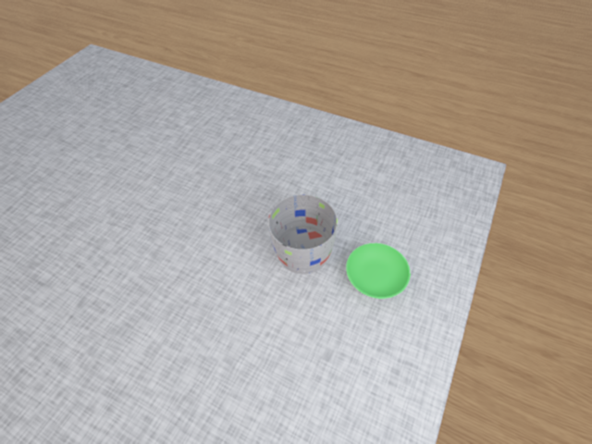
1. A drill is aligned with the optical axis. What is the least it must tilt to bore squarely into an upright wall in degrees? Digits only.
53
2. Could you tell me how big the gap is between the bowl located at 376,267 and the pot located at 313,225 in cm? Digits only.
3.5
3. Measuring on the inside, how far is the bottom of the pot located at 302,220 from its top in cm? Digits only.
10.1
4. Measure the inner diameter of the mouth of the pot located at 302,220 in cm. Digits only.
12.7
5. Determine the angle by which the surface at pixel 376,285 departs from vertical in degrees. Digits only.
89
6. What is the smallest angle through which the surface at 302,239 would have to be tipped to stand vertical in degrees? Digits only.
90
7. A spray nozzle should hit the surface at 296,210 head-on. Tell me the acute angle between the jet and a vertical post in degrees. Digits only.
86
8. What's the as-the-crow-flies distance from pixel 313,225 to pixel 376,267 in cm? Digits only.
15.9
